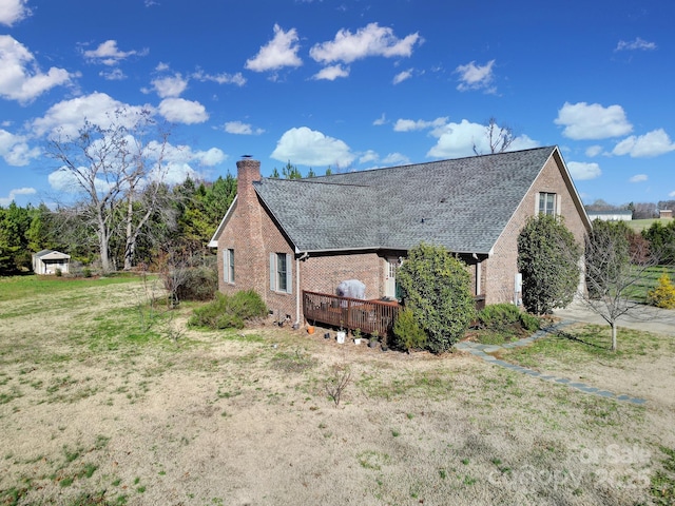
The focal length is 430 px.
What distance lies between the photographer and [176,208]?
41.7 meters

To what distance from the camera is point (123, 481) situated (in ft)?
22.3

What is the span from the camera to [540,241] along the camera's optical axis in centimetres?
1706

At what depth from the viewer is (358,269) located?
18.9 meters

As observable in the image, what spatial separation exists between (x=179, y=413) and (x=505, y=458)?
257 inches

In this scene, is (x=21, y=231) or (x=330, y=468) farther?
(x=21, y=231)

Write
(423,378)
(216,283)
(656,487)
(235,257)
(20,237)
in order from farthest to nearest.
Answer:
(20,237) > (216,283) > (235,257) > (423,378) > (656,487)

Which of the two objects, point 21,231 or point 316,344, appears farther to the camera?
point 21,231

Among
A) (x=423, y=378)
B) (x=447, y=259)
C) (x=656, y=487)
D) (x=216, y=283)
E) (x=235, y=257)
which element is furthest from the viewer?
(x=216, y=283)

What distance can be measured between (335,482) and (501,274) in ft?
40.2

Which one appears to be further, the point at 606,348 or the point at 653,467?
the point at 606,348

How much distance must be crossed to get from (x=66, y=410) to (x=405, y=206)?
1613cm

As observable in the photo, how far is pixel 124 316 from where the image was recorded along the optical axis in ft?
63.7

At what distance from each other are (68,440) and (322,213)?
1315 centimetres

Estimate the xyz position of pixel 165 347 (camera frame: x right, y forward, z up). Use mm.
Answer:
(-5792, 14305, -3170)

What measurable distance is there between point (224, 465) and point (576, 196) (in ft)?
64.3

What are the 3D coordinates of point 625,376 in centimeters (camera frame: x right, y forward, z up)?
(740, 1092, -318)

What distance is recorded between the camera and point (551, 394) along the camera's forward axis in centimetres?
984

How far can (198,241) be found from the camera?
40.4 meters

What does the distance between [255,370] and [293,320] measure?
5401mm

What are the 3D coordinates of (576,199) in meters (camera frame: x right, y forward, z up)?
(11.44, 20.39, 2.55)

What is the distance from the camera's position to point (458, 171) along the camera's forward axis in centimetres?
2159

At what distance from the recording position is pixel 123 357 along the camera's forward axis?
43.5 feet
